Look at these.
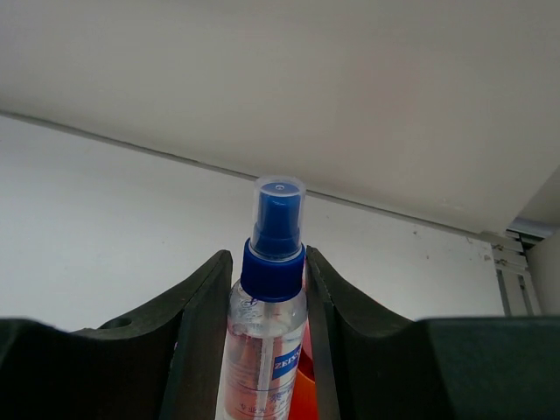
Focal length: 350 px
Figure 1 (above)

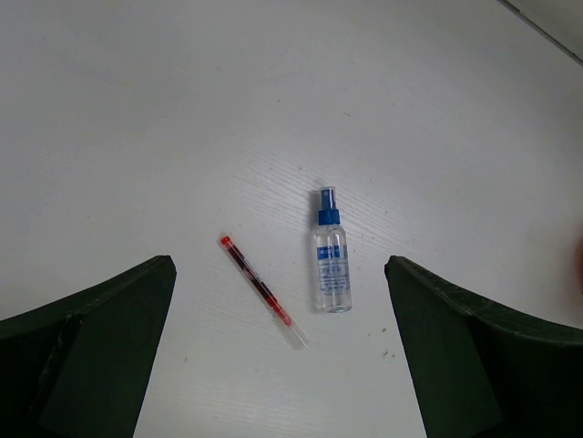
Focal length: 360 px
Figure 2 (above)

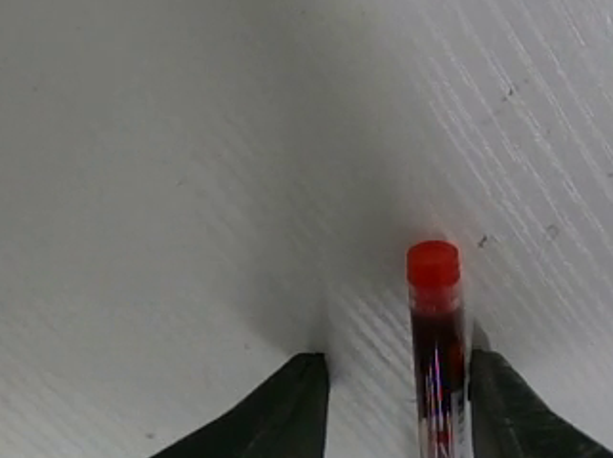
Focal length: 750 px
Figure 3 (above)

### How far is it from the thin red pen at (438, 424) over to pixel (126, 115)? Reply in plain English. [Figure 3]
Between the thin red pen at (438, 424) and pixel (126, 115), the distance is 81 mm.

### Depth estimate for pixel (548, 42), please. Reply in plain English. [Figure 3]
The distance from the camera to pixel (548, 42) comes out to 115 mm.

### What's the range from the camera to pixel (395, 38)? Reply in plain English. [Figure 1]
The camera sees pixel (395, 38) at a depth of 389 mm.

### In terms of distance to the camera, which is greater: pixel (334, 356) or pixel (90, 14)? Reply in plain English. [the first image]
Of pixel (334, 356) and pixel (90, 14), the one with the larger depth is pixel (90, 14).

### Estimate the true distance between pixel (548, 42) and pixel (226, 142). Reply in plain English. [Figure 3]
The actual distance between pixel (548, 42) and pixel (226, 142) is close to 55 mm.

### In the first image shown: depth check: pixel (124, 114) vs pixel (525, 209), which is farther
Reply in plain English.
Comparing how far pixel (124, 114) and pixel (525, 209) are from the camera, the farther is pixel (124, 114).

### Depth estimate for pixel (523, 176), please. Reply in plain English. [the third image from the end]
Pixel (523, 176) is at a depth of 452 mm.

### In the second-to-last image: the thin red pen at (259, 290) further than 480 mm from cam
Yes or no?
no

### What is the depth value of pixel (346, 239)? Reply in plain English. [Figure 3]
From the lens, pixel (346, 239) is about 135 mm away.

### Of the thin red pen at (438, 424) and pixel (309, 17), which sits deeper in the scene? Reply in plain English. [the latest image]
Looking at the thin red pen at (438, 424) and pixel (309, 17), the one further back is the thin red pen at (438, 424).

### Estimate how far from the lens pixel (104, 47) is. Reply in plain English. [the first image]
As far as I can tell, pixel (104, 47) is 508 mm from the camera.

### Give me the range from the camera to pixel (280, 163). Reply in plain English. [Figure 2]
The image puts pixel (280, 163) at a depth of 380 mm.

